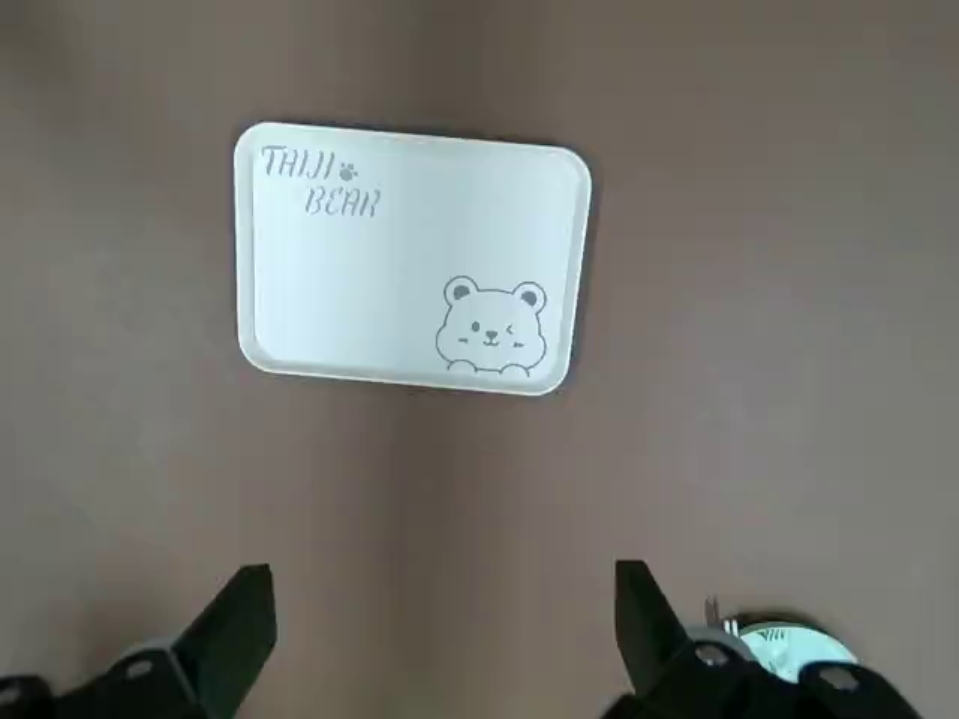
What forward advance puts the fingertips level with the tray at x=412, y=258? around 38.4 cm
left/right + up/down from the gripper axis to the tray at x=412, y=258 left by 5.5 cm, up by 10.5 cm
